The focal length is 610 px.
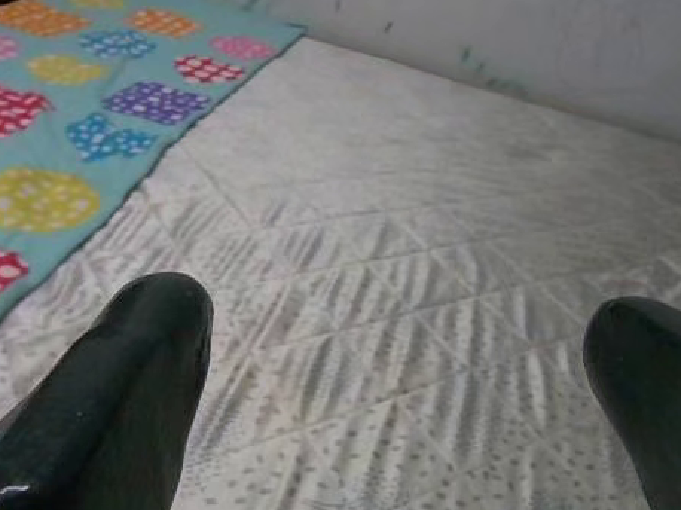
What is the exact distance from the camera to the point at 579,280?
0.80 m

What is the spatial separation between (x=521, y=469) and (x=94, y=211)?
1.787ft

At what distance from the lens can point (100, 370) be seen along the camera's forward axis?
0.07 meters

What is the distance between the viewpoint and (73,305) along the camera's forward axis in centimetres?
59.8

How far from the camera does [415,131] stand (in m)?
1.09

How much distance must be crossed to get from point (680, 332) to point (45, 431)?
7.9 cm

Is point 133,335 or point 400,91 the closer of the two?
point 133,335

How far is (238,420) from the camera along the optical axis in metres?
0.52

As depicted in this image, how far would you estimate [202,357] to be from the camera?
9.9 cm

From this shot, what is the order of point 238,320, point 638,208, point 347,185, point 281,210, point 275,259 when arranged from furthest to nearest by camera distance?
point 638,208, point 347,185, point 281,210, point 275,259, point 238,320

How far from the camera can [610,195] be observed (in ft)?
3.40

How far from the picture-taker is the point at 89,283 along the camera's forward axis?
0.63 m

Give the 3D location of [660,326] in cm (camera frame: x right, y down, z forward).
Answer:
(4.6, 1.0, 8.4)

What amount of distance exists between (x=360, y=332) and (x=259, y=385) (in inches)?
5.17

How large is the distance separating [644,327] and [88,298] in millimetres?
600

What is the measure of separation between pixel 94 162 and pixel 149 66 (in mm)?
340

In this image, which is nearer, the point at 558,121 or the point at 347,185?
the point at 347,185

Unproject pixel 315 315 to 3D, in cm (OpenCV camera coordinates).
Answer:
(-2.6, 6.5, 64.0)

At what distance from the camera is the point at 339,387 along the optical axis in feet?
1.86

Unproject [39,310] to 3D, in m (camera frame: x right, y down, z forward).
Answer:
(-0.287, 0.053, 0.586)

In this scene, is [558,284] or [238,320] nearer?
[238,320]

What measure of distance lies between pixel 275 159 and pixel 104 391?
2.797 feet

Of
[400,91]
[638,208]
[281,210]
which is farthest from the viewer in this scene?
[400,91]
